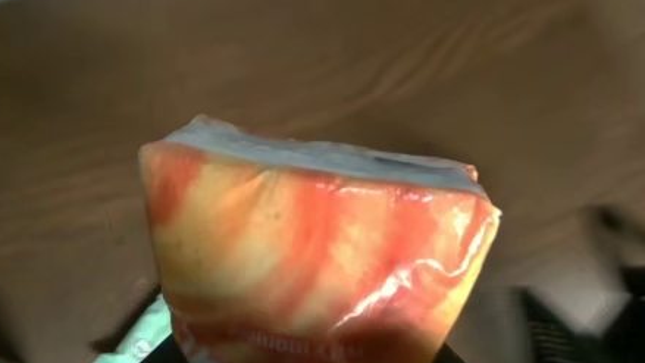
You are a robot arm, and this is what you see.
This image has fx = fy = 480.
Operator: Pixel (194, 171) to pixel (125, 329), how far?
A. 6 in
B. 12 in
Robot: B. 12 in
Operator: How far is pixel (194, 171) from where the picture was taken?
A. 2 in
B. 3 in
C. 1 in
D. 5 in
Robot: B. 3 in
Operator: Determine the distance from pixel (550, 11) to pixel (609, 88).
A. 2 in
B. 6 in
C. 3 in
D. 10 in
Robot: B. 6 in
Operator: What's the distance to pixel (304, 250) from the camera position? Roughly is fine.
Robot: 3 in
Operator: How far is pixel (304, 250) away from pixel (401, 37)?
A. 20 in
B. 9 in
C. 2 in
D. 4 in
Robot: A. 20 in
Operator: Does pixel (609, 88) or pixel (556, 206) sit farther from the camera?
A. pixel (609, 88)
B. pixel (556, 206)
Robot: A. pixel (609, 88)
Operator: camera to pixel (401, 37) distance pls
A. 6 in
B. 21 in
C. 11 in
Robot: B. 21 in
